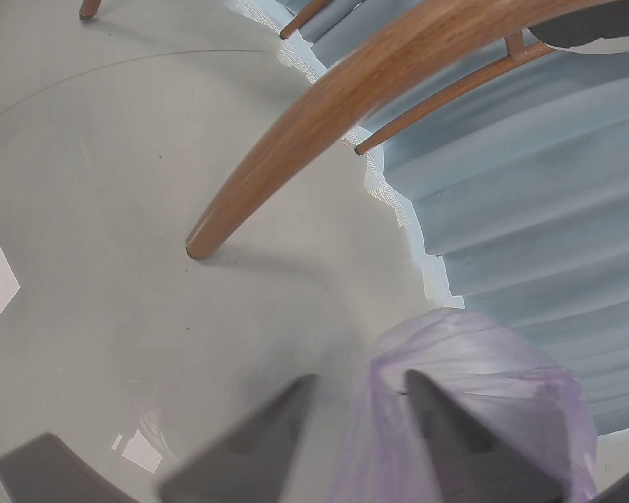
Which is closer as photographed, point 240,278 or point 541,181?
point 240,278

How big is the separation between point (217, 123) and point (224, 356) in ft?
0.896

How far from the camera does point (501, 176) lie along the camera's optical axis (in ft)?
1.329

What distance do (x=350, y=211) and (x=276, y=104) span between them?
0.756 ft

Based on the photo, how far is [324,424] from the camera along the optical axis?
0.788 feet

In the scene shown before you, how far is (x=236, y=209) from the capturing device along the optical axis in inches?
5.59

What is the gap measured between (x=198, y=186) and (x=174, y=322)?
0.139 metres

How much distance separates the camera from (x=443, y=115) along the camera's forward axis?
0.411 m

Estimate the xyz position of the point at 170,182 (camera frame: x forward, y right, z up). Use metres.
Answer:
(0.213, -0.149, 0.070)

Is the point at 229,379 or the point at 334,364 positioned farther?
the point at 334,364

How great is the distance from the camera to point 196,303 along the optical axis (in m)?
0.202

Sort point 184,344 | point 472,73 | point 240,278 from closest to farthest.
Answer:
point 184,344
point 240,278
point 472,73

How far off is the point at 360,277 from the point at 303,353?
6.61 inches

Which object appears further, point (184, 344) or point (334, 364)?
point (334, 364)

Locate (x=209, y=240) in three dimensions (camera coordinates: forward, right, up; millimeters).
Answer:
(176, -84, 9)

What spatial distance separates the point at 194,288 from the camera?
0.674 ft

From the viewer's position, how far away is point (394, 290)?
44.3 centimetres

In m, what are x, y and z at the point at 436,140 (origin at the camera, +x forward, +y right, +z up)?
(0.410, 0.250, 0.240)

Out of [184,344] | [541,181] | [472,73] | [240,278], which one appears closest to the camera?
[184,344]

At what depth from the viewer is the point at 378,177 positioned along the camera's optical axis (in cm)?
53.4

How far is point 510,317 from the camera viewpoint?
53.6 centimetres

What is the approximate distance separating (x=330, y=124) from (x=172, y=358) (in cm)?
21.2

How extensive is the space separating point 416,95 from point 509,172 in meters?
0.278
